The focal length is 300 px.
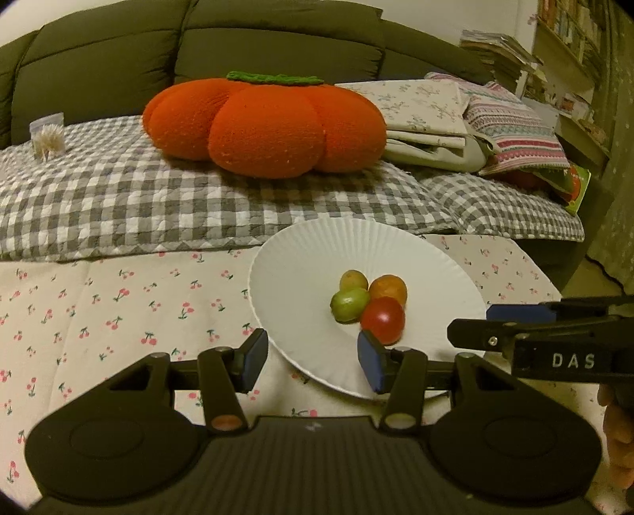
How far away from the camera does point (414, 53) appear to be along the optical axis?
2.446ft

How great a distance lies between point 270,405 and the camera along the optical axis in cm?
18.9

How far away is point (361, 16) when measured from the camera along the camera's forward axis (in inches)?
25.94

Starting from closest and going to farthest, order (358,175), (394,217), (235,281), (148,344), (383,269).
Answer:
(148,344) < (235,281) < (383,269) < (394,217) < (358,175)

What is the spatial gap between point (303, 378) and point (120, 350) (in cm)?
15.1

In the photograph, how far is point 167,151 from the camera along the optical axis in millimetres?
306

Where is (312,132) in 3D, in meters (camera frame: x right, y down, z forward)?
(-0.001, -0.148, 0.304)

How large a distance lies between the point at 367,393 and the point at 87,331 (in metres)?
0.236

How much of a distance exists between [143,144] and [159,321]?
12.50 inches

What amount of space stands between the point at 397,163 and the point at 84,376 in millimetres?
607

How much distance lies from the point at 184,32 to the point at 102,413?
0.929 m

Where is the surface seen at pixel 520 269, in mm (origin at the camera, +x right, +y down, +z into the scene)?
(312, 4, 367)

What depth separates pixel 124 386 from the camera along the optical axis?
71 millimetres

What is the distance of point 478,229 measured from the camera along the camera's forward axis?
1.360ft

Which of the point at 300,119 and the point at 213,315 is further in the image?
the point at 300,119

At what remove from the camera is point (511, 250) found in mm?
395

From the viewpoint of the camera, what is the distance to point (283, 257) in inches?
10.74

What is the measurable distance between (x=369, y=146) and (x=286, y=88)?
0.131 metres

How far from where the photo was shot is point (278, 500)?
3.9 cm

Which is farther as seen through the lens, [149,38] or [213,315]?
[149,38]

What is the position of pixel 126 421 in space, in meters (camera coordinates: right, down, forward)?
(-0.044, 0.036, 0.052)

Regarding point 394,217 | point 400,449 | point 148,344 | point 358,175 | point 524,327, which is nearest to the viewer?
point 400,449

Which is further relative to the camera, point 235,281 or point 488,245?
point 488,245
